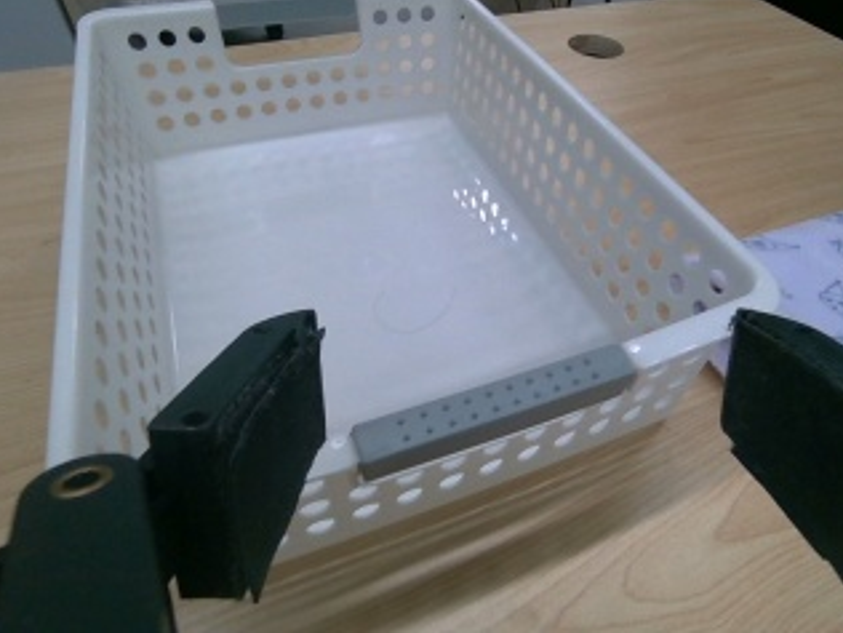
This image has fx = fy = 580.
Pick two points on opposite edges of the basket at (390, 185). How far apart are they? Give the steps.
True span ~ 21.8 cm
Opposite edges: (62, 276), (766, 276)
Span in pixels = 766 - 62 = 704 px
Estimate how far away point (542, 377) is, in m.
0.154
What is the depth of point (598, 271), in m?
0.277
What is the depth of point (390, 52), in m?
0.362
